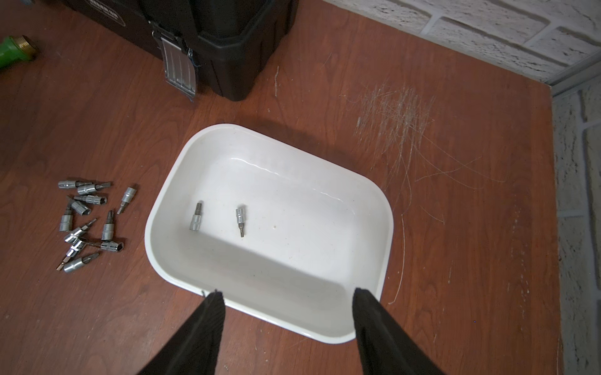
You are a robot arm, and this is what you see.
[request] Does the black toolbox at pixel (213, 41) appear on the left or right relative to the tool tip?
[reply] Left
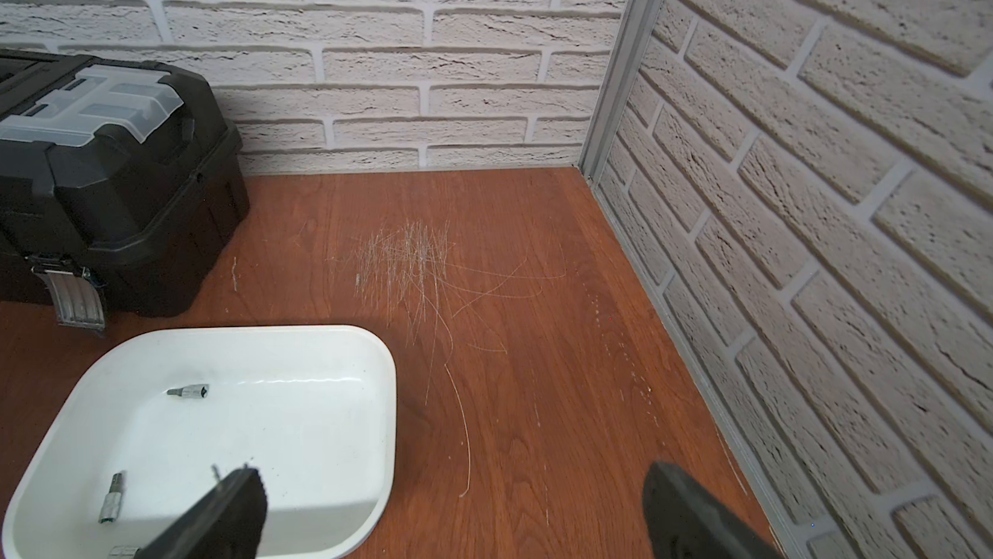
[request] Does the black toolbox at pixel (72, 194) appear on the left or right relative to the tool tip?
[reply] Left
